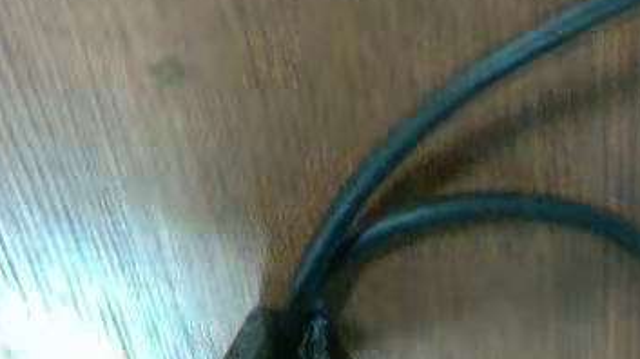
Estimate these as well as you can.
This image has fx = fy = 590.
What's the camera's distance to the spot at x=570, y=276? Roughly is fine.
The distance from the camera to the spot at x=570, y=276 is 10 cm.
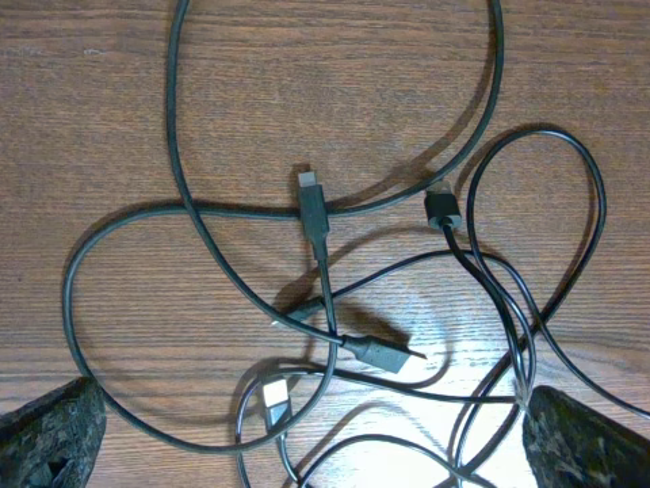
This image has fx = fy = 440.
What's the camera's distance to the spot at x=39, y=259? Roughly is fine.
The distance from the camera to the spot at x=39, y=259 is 20 cm.
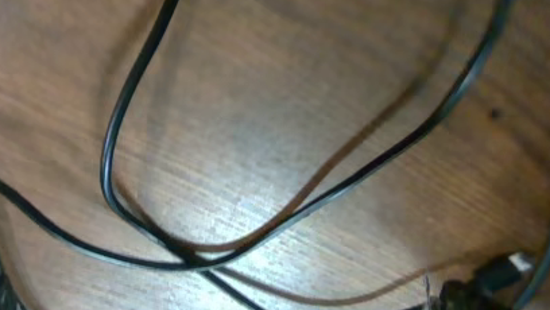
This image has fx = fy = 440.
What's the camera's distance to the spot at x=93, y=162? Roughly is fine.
The distance from the camera to the spot at x=93, y=162 is 14 cm.
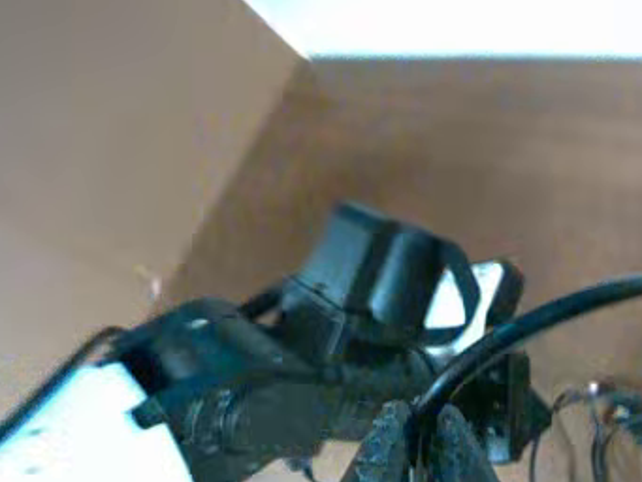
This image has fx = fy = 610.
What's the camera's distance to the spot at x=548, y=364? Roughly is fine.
The distance from the camera to the spot at x=548, y=364 is 50 cm.
